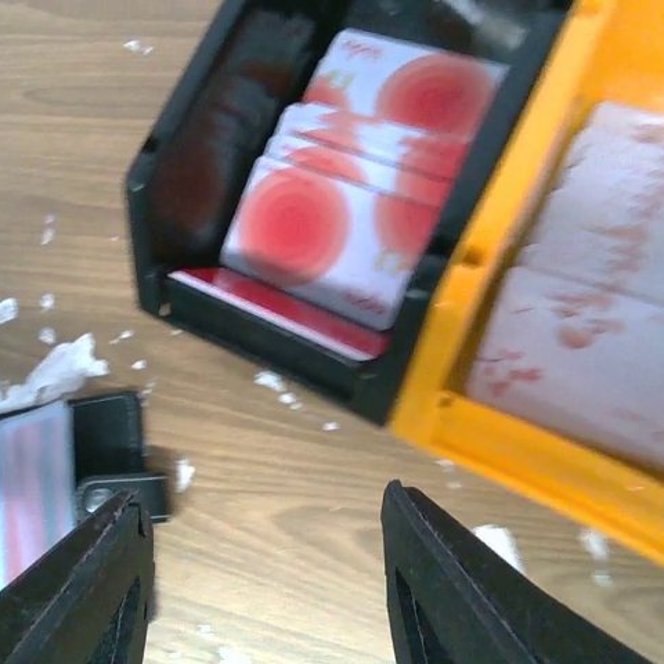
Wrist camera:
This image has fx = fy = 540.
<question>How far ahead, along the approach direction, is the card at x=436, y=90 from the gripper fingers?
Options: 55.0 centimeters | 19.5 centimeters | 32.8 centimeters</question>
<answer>19.5 centimeters</answer>
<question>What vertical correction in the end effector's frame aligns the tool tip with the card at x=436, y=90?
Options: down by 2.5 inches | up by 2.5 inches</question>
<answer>up by 2.5 inches</answer>
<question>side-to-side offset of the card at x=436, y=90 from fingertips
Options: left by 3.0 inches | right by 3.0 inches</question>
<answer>right by 3.0 inches</answer>
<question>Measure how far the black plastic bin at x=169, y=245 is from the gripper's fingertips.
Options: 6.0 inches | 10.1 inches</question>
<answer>6.0 inches</answer>
